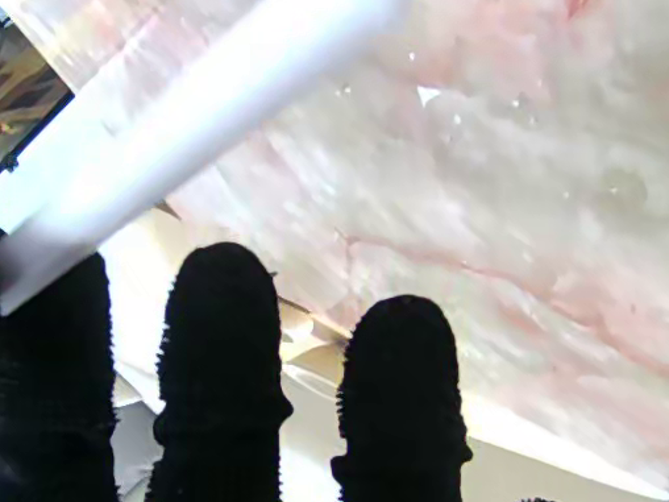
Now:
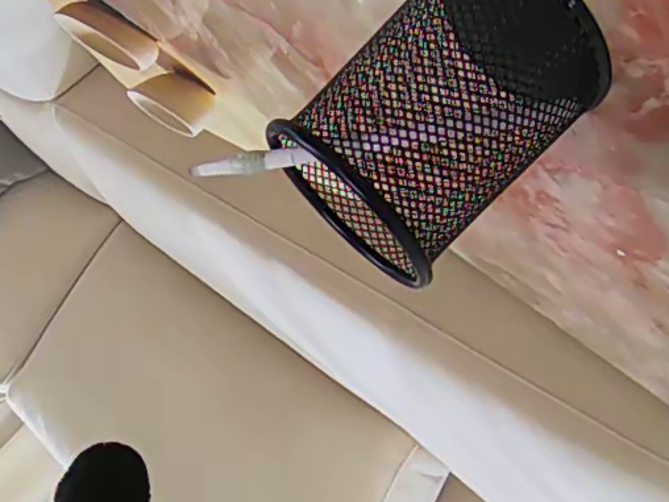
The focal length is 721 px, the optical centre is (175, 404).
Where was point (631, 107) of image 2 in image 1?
out of view
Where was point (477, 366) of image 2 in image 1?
out of view
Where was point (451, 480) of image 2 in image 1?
out of view
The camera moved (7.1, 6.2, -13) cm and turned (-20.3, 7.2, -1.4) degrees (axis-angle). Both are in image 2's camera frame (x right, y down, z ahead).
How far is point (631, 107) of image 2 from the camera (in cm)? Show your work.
In image 1: out of view, so can't triangulate
Depth ≈ 26.8 cm
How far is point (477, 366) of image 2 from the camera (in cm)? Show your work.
In image 1: out of view, so can't triangulate
Depth ≈ 53.8 cm
